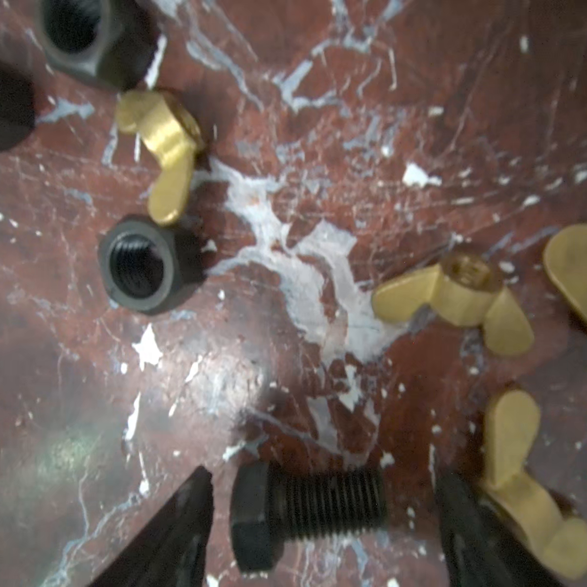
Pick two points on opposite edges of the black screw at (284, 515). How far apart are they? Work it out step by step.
Physical size ≈ 4.0 cm
Edges: (230, 517), (386, 512)
Size in the image = √((386 - 230)² + (517 - 512)²) = 156 px
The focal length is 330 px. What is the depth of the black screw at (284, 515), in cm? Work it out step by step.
Distance = focal length · physical size / size in the image = 330 · 4.0 / 156 = 8.5 cm
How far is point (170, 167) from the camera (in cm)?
8.5
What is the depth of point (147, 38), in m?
0.09
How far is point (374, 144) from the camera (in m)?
0.09
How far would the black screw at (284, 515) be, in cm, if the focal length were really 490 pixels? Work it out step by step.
Distance = focal length · physical size / size in the image = 490 · 4.0 / 156 = 12.6 cm
